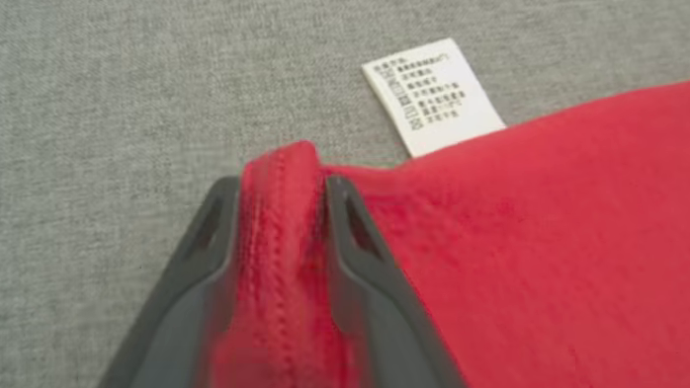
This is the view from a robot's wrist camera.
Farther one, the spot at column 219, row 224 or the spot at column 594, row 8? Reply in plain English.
Between the spot at column 219, row 224 and the spot at column 594, row 8, the greater distance from the camera belongs to the spot at column 594, row 8.
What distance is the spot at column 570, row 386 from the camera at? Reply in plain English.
The distance between the lens and the spot at column 570, row 386 is 101 mm.
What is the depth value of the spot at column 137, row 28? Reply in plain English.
The photo places the spot at column 137, row 28 at a depth of 118 mm.
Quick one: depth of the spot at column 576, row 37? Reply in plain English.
From the lens, the spot at column 576, row 37 is about 135 mm away.
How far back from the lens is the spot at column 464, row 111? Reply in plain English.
The spot at column 464, row 111 sits 121 mm from the camera.
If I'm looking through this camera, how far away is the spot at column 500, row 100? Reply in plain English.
The spot at column 500, row 100 is at a depth of 124 mm.
